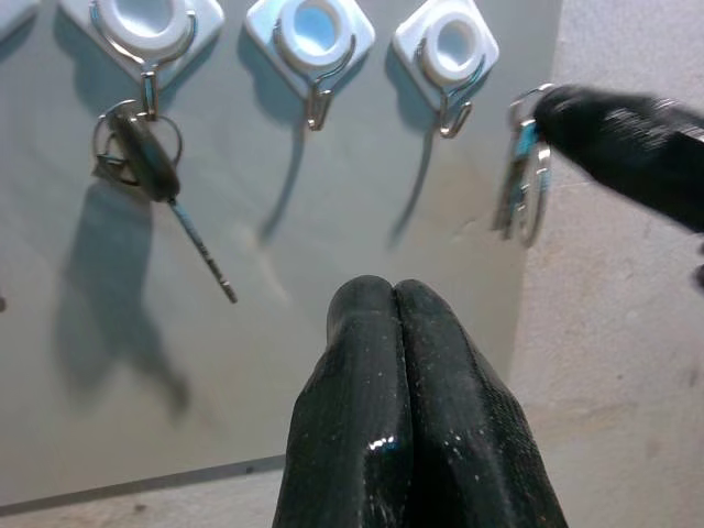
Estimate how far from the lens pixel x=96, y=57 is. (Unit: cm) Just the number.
15.0

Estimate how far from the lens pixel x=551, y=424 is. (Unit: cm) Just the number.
28.7

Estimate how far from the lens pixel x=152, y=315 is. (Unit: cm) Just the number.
17.8

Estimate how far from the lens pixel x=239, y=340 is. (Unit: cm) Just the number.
19.3

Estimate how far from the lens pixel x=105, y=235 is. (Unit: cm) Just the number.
16.5

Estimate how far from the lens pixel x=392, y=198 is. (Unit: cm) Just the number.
20.4

